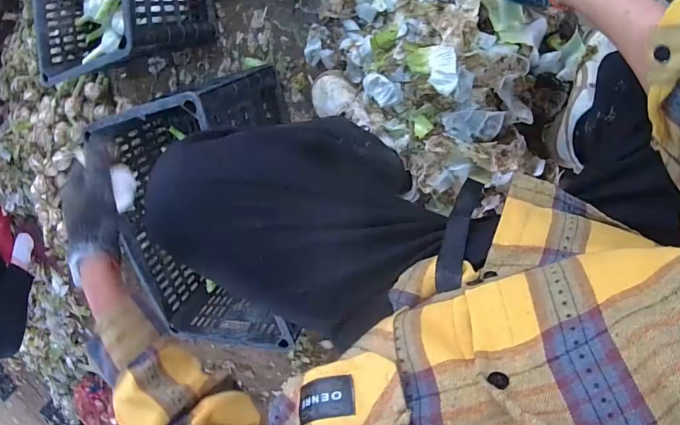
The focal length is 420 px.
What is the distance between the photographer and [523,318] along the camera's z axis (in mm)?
232

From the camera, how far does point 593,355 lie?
7.18 inches

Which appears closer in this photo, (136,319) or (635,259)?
(635,259)

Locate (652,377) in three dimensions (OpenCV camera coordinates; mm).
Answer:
(144, 85, 145)

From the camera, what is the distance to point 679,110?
0.203 metres

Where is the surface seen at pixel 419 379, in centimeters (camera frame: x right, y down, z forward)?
(4.6, 10.5, 24.0)

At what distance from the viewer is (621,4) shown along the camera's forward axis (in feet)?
0.719

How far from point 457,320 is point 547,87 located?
1.562 feet

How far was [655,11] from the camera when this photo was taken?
209 millimetres

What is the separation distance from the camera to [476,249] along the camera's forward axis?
0.358 metres

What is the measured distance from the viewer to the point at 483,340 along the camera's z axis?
235 millimetres

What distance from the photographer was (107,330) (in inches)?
12.94

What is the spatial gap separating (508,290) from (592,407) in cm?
10.4

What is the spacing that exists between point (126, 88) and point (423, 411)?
891 millimetres

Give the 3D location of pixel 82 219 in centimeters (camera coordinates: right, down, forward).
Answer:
(-24.7, 1.3, 34.1)

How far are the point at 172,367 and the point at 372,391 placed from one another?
21.3 centimetres

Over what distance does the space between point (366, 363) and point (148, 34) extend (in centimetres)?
55.3

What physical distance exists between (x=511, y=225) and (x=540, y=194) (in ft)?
0.198

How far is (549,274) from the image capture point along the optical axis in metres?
0.242
